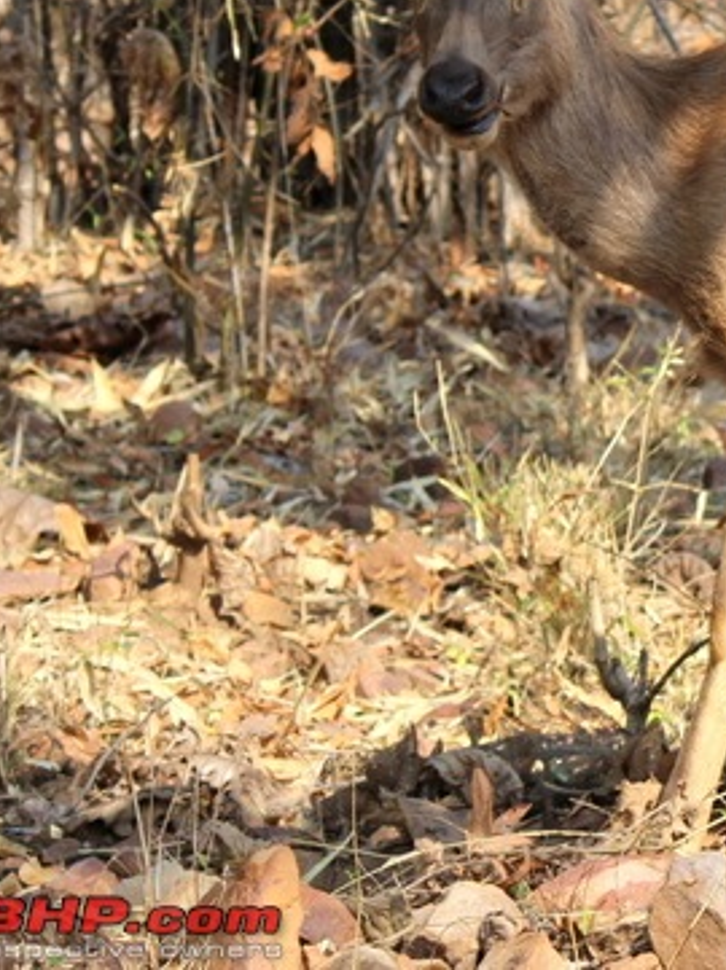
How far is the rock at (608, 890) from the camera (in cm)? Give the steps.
Endpoints: (530, 895), (660, 888)
Real span ~ 24.6 cm
Span in pixels = sqrt((660 - 530)**2 + (895 - 888)**2) = 130 px
Focal length ~ 5020 px
Distance = focal length * real span / span in pixels = 5020 * 24.6 / 130 = 949.9 cm
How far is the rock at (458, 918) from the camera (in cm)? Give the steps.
Endpoints: (411, 949), (496, 885)
Real span ~ 19.4 cm
Span in pixels = sqrt((496 - 411)**2 + (949 - 885)**2) = 106 px
Distance = focal length * real span / span in pixels = 5020 * 19.4 / 106 = 918.8 cm
